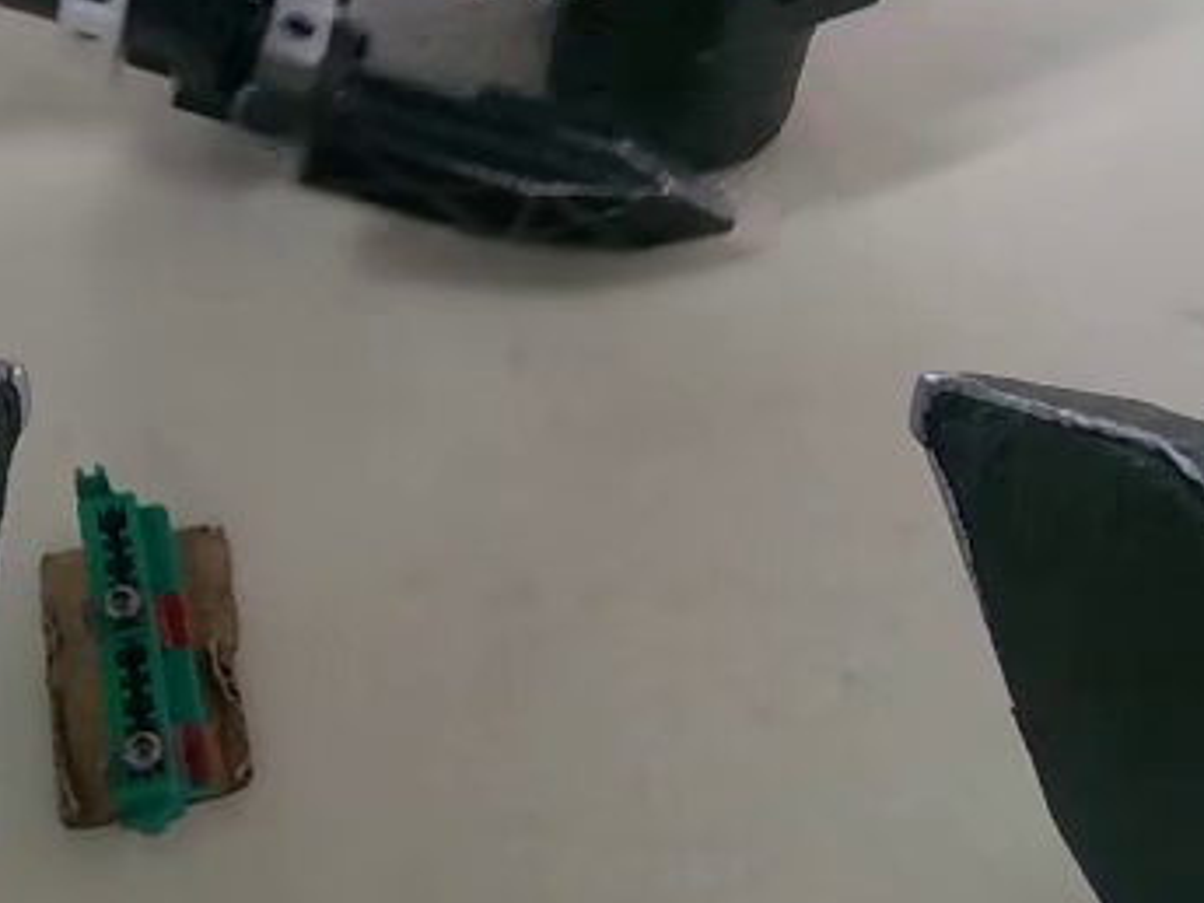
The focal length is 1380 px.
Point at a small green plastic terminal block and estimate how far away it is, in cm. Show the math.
Location: (152, 680)
Opposite edges: (127, 495), (166, 828)
Size in pixels = √((166 - 127)² + (828 - 495)²) = 335 px
Actual size ≈ 4.5 cm
Depth = focal length · actual size / size in pixels = 1380 · 4.5 / 335 = 18.5 cm
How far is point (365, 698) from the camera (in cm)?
19.2
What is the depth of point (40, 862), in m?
0.177
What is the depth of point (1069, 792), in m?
0.086
